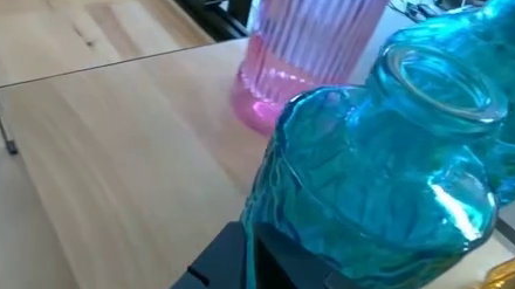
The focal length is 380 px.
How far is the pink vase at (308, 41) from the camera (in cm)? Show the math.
Actual size ≈ 5.6 cm
Endpoints: (254, 25), (360, 57)
Size in pixels = √((360 − 254)² + (57 − 25)²) = 111 px
Distance from the camera = focal length × actual size ÷ size in pixels = 380 × 5.6 ÷ 111 = 19.2 cm
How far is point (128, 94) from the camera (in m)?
0.23
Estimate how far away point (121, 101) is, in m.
0.22
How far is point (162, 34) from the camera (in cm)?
36.0
